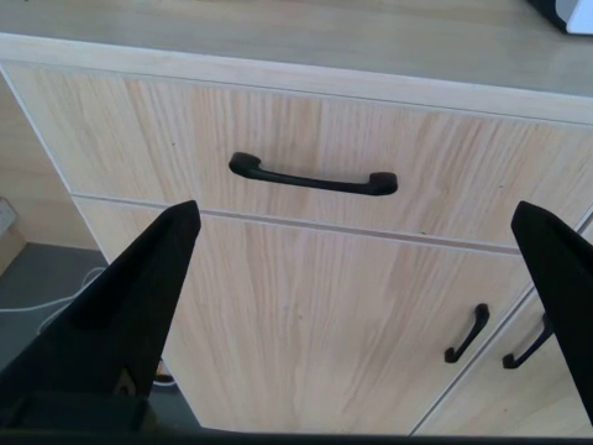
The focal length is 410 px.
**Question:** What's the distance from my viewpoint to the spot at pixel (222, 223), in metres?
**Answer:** 0.365 metres.

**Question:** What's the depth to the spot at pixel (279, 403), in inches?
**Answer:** 28.3 inches.

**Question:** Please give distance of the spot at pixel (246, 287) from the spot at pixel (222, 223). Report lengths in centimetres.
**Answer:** 10.1 centimetres.

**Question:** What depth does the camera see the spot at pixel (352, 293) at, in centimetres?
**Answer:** 41.5 centimetres.

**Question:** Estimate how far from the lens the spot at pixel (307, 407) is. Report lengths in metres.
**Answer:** 0.710 metres.

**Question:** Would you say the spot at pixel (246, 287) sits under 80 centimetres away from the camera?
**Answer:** Yes.

